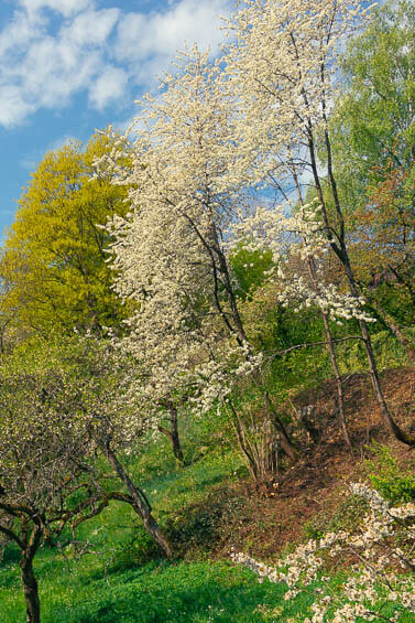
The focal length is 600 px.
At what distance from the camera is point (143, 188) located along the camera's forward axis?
53.2 ft

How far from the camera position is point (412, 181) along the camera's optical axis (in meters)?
25.9

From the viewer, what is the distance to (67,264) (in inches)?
876

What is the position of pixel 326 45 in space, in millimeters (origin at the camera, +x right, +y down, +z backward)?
(2636, -5926, -13579)

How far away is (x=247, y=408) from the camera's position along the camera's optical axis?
51.4ft

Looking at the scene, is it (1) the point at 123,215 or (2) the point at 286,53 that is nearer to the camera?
(2) the point at 286,53

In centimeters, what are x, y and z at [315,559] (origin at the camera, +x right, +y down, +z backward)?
(97, 225, -550)

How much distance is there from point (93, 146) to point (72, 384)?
1354 centimetres

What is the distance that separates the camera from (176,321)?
1574cm

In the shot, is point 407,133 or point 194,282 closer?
point 194,282

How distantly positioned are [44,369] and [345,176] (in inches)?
897

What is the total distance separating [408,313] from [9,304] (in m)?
15.0

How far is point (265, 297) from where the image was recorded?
20093 millimetres

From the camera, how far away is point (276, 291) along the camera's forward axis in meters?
20.4

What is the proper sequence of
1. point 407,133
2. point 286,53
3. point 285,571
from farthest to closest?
1. point 407,133
2. point 286,53
3. point 285,571

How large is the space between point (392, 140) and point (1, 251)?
21.6m

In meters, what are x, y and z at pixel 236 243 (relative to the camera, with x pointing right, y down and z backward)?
(0.70, -1.70, -14.98)

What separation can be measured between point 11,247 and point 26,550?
1548cm

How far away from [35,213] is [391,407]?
14703 mm

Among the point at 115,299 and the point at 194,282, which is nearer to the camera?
the point at 194,282

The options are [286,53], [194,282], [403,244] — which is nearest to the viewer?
[286,53]

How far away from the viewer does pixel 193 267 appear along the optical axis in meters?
16.2

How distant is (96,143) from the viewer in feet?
75.8
